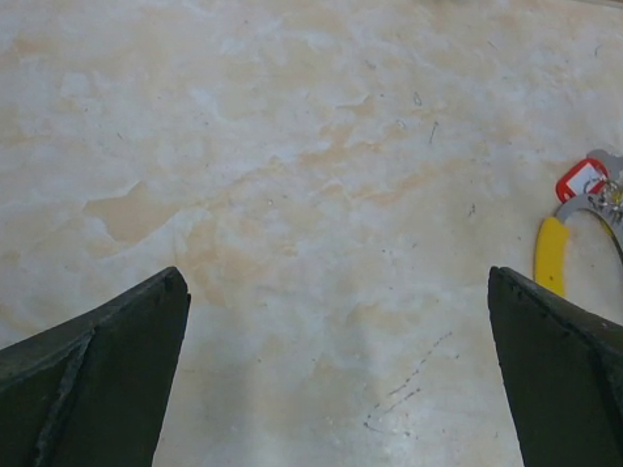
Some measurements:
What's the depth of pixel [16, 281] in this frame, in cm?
22.7 cm
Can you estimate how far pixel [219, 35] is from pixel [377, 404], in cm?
22.7 cm
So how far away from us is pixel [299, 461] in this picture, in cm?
22.8 cm
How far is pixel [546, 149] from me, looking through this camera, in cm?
33.7 cm
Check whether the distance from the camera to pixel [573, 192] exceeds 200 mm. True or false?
true
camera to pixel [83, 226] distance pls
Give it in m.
0.243 m
